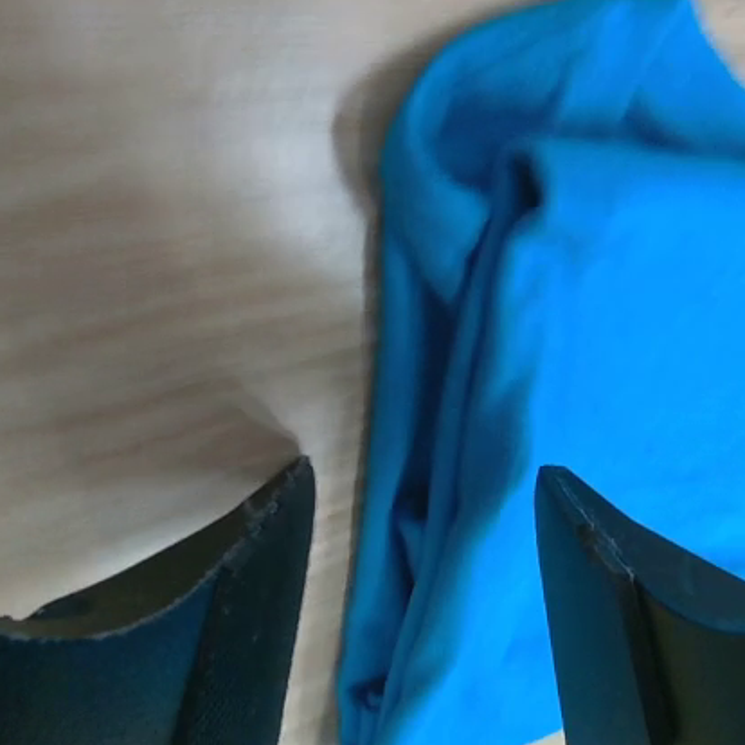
Q: you're the gripper. is the cloth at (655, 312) less than 3 centimetres from your fingertips? True or false?
A: false
